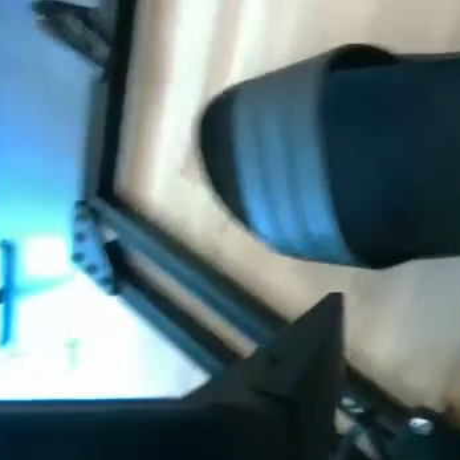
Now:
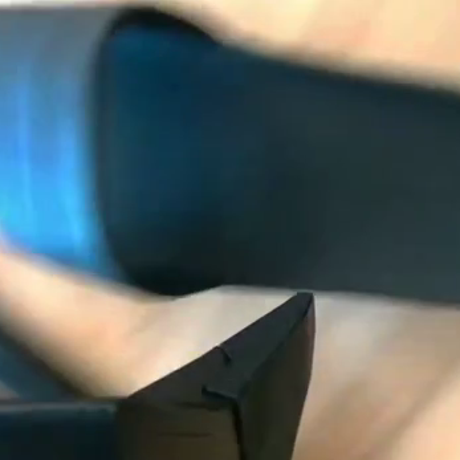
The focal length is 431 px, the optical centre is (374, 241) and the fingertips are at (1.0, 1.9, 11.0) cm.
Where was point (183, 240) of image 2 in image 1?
[388, 222]
